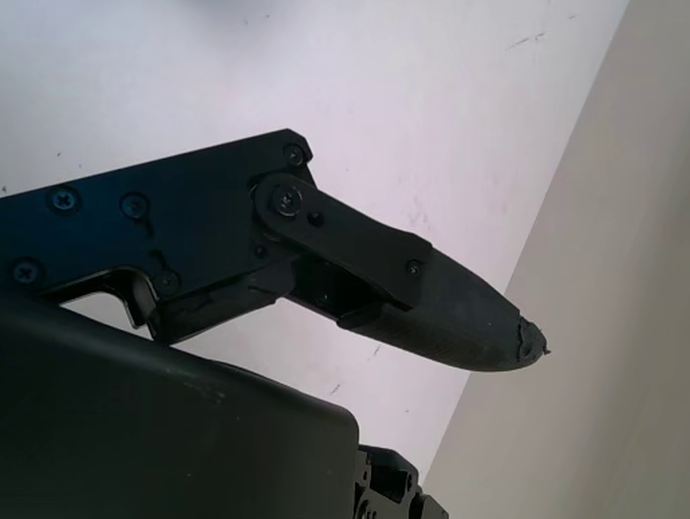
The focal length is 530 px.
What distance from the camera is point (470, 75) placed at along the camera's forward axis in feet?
1.401

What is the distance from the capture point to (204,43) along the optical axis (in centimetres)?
24.2

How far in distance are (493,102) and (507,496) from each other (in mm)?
361

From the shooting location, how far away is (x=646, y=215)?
0.553 metres

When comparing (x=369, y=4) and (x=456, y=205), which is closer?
(x=369, y=4)

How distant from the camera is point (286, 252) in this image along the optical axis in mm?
84

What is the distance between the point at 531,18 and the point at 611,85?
19.6cm

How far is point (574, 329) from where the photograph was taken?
1.746ft

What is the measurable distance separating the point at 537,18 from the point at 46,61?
0.447m

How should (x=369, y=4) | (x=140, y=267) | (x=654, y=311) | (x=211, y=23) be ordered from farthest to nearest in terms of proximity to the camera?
(x=654, y=311)
(x=369, y=4)
(x=211, y=23)
(x=140, y=267)

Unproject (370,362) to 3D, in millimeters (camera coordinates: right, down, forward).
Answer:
(19, 76, 389)

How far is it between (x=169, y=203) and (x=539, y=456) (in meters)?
0.510

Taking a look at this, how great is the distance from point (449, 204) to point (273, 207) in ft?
1.200

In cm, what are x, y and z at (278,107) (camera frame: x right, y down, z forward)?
(-3.6, -8.0, 28.1)

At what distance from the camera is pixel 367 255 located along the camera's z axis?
0.089 metres

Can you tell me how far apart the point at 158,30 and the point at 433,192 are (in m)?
0.243

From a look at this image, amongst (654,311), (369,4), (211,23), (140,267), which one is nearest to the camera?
(140,267)

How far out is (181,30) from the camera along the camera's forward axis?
0.232 meters

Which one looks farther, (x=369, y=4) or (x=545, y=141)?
(x=545, y=141)

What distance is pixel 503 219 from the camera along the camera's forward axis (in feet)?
1.688

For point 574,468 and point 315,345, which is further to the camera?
point 574,468

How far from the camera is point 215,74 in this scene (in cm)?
24.8

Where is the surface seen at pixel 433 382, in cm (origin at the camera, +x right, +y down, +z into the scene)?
(7.8, 11.0, 46.9)
